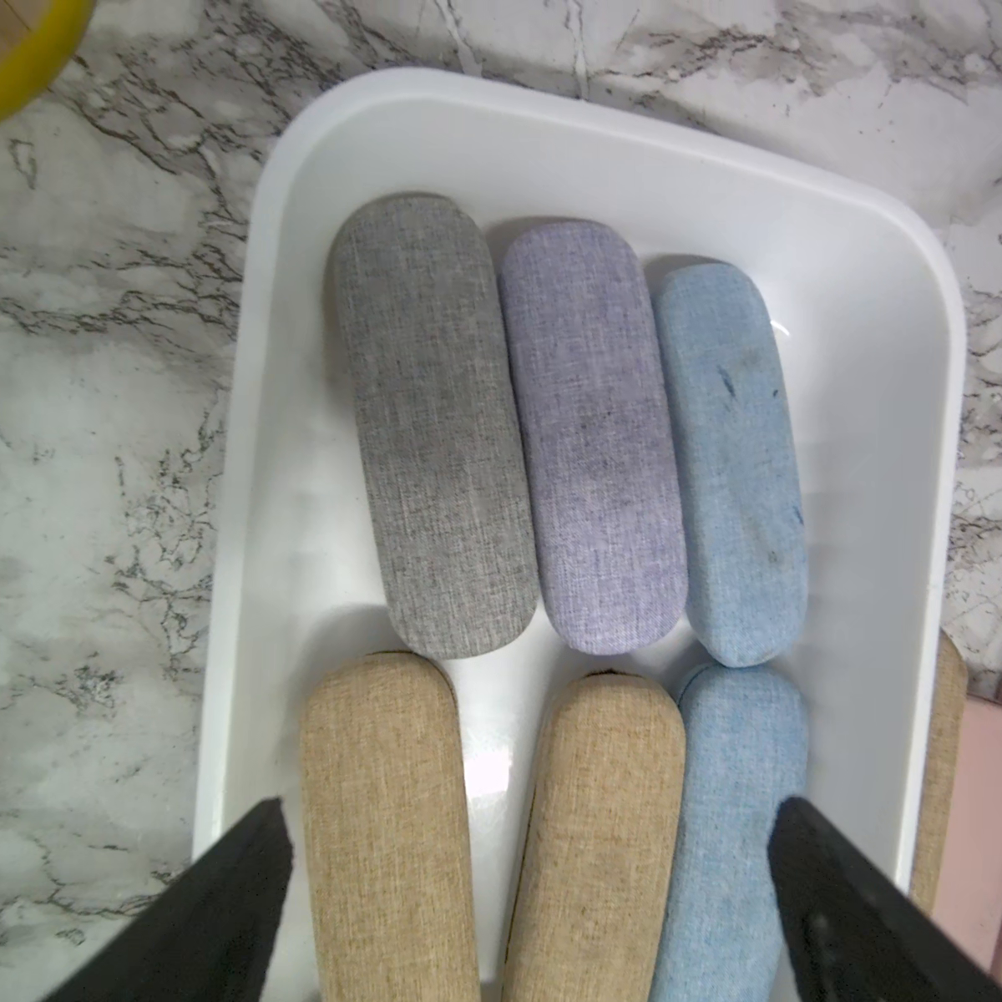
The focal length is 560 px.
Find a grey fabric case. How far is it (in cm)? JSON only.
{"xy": [415, 276], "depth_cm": 19.3}
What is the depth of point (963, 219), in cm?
28.4
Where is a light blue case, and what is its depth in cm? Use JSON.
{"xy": [716, 336], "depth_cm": 22.1}
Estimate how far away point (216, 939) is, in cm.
7.3
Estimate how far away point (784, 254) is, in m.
0.22
